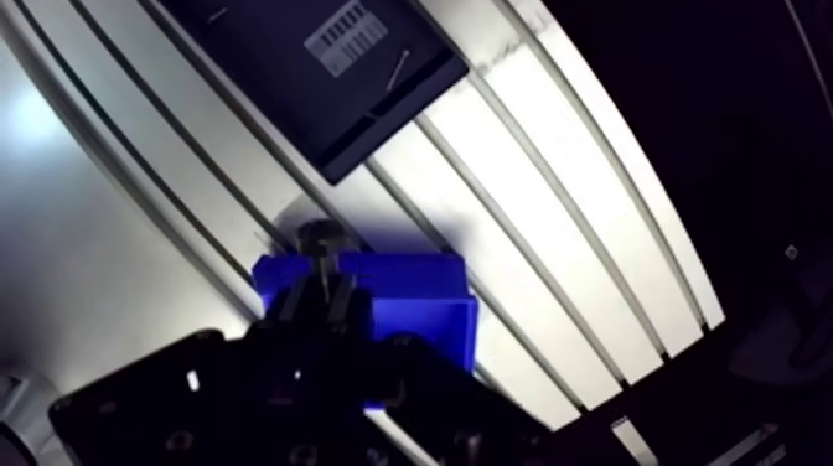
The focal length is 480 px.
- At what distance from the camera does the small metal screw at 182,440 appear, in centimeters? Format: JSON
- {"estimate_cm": 8.2}
